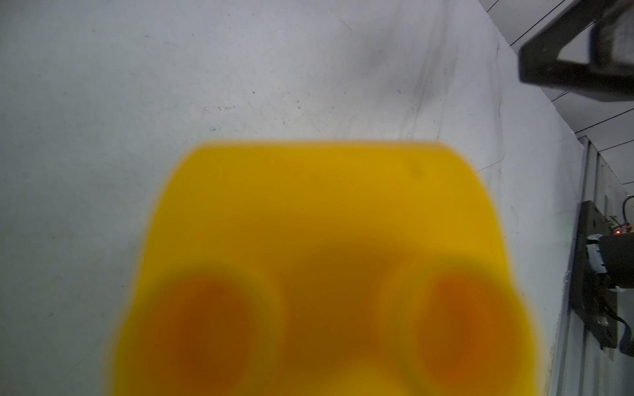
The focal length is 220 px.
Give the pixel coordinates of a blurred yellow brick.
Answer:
[319,239]

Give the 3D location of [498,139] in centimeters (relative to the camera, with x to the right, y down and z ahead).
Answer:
(22.0, -7.2, 28.8)

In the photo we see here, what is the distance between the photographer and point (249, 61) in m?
0.162

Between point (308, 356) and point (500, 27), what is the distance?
2.120 feet

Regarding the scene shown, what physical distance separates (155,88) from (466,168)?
0.896 ft

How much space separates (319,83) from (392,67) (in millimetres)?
99

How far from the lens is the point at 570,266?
0.272 m

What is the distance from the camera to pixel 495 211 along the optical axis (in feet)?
0.778

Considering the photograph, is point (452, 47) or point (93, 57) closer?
point (93, 57)

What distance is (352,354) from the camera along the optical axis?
8.9 centimetres

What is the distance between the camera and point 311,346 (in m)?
0.087

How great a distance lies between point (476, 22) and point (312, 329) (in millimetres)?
509

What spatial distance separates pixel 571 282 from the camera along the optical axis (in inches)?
10.19

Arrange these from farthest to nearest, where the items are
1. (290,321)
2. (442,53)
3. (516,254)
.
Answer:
(442,53) > (516,254) > (290,321)

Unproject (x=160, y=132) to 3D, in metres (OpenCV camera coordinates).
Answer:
(-0.093, -0.035, 0.124)

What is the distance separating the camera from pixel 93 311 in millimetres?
94

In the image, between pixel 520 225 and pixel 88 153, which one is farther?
pixel 520 225

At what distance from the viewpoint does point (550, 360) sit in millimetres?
207
